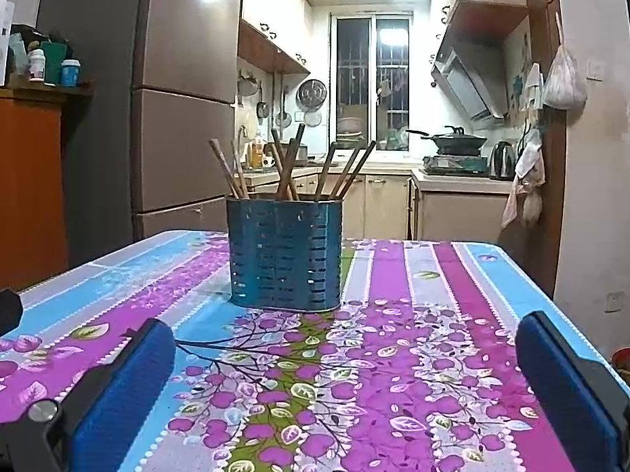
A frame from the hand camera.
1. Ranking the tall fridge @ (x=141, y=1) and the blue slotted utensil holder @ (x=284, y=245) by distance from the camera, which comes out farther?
The tall fridge, by depth.
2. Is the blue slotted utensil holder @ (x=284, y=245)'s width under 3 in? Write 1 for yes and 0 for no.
0
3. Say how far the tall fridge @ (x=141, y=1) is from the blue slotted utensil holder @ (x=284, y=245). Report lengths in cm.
Looks like 94.6 cm.
